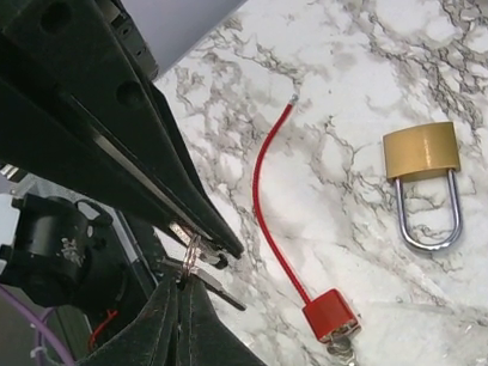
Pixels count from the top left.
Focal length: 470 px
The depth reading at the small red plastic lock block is 0.370 metres.
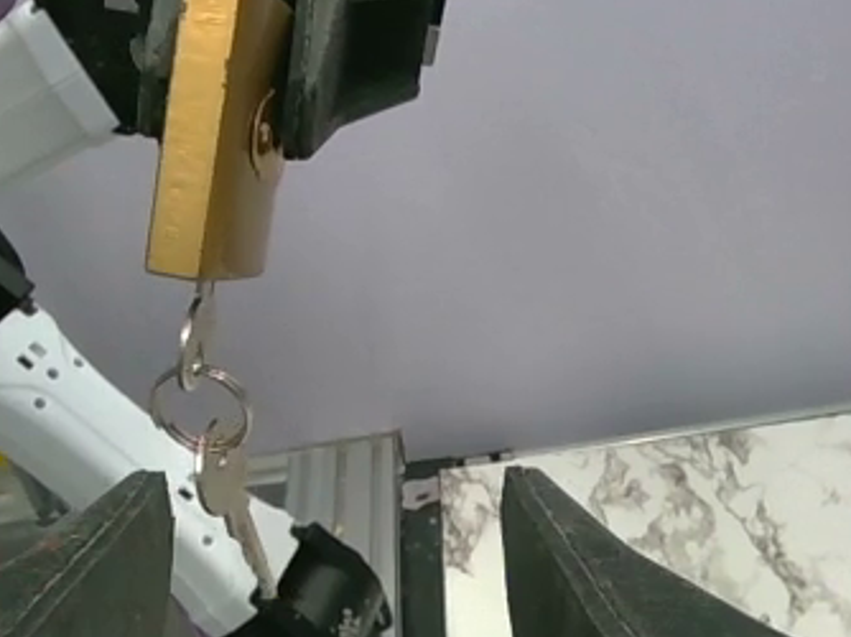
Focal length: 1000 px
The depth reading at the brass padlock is 0.145 metres.
